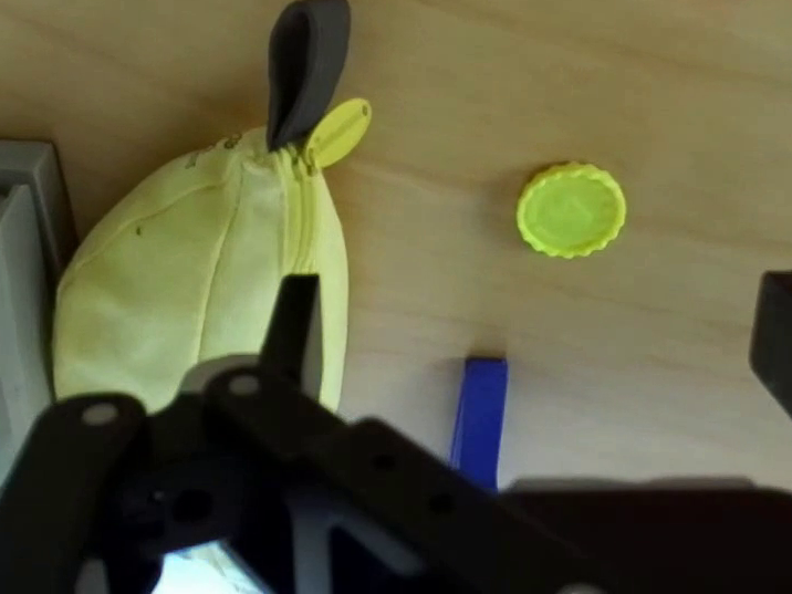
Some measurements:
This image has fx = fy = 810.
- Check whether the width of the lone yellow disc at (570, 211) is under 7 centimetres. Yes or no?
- yes
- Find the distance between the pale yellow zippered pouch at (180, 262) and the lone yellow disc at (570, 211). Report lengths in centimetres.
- ~11.5 centimetres
